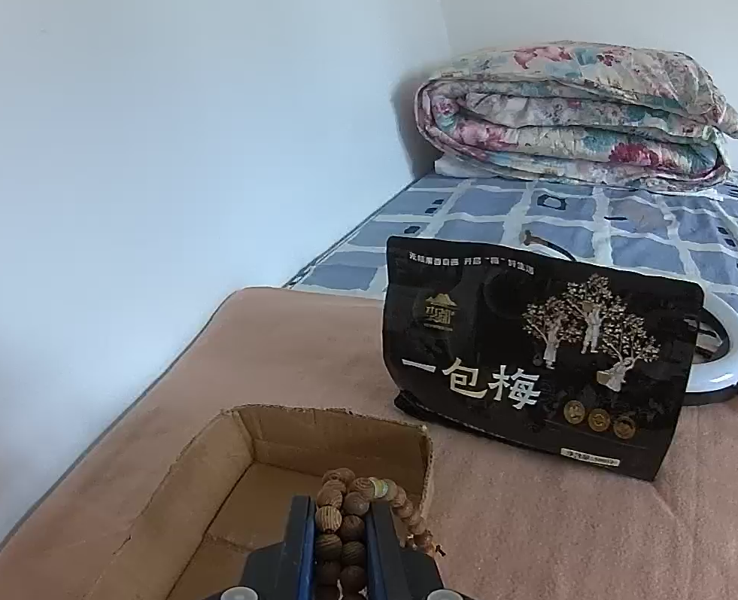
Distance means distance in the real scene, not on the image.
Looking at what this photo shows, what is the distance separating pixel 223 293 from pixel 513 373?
1.373 feet

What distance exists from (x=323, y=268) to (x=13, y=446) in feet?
1.668

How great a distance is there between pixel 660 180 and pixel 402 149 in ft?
1.967

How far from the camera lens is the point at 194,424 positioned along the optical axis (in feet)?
1.385

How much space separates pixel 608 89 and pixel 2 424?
111.4 centimetres

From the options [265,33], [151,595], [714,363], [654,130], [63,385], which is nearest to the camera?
[151,595]

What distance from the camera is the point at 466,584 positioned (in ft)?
0.802

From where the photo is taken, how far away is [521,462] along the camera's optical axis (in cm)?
32.6

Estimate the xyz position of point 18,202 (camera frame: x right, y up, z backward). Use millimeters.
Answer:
(-325, 112, -343)

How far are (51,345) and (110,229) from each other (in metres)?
0.139

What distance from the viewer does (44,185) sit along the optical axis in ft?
1.202

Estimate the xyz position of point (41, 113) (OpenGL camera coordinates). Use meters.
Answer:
(-0.311, 0.205, -0.349)

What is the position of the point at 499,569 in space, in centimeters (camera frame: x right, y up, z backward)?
(8.7, -16.6, -25.0)

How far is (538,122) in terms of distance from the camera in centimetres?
92.9

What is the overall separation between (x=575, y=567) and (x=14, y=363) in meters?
0.504

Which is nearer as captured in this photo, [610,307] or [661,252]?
[610,307]

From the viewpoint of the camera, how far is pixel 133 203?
468 mm

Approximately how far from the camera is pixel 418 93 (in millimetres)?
968

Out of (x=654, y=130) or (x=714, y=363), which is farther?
(x=654, y=130)

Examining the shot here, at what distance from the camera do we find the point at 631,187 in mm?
896

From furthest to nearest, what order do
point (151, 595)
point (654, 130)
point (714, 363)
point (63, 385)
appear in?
point (654, 130) > point (63, 385) > point (714, 363) > point (151, 595)

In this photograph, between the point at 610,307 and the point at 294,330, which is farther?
the point at 294,330

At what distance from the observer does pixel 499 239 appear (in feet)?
2.364
